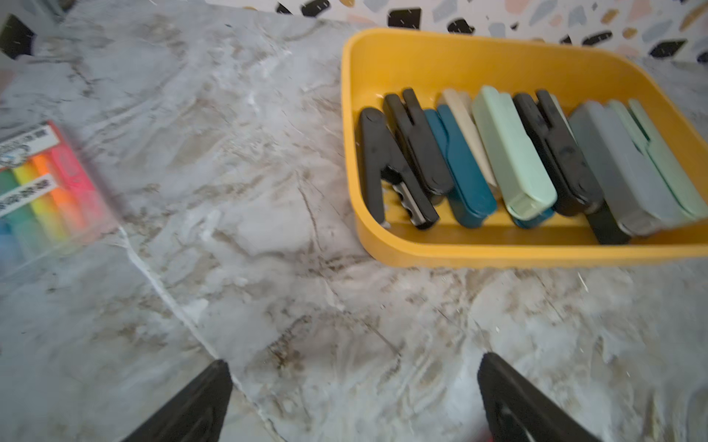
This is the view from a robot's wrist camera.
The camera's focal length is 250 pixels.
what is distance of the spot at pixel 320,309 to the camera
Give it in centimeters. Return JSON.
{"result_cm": 20.7}
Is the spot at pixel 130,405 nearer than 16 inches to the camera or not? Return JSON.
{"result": true}
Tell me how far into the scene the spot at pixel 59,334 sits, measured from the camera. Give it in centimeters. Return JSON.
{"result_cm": 18.1}
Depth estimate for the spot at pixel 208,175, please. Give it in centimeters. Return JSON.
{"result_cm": 24.9}
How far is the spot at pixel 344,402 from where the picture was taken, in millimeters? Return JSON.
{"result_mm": 182}
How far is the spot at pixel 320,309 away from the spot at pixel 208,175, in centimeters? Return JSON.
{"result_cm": 16.9}
